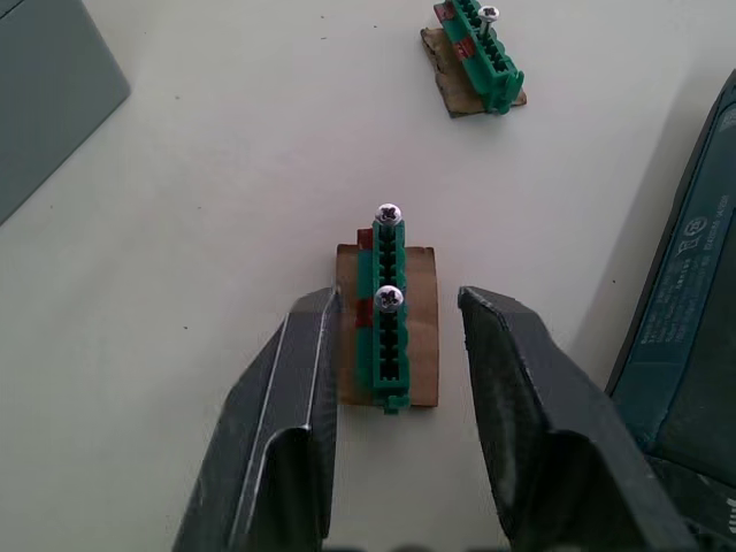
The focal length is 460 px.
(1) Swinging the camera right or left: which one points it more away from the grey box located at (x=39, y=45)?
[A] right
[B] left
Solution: A
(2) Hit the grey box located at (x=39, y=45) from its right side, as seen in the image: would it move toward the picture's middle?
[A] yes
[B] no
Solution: B
